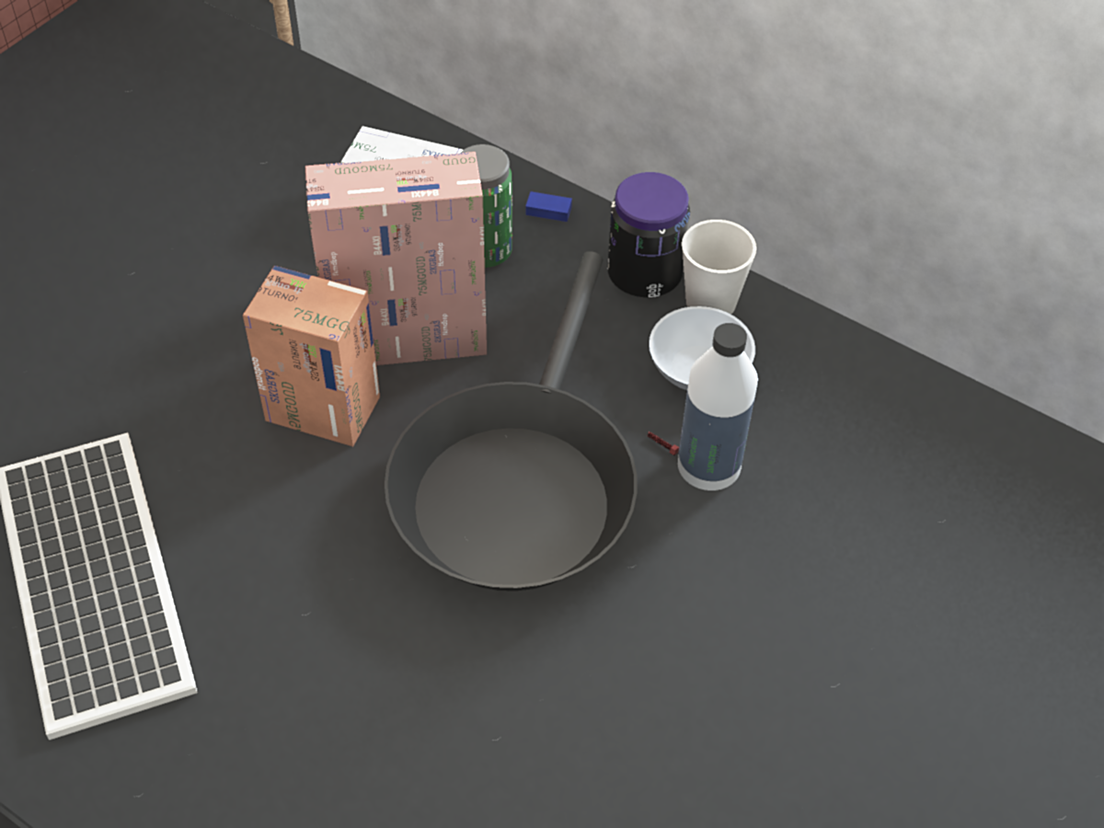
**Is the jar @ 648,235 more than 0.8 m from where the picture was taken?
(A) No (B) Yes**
B

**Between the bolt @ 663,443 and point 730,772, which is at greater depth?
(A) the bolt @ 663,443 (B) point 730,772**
A

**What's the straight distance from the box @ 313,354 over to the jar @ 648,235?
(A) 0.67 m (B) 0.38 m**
B

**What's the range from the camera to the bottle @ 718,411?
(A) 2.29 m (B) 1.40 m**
B

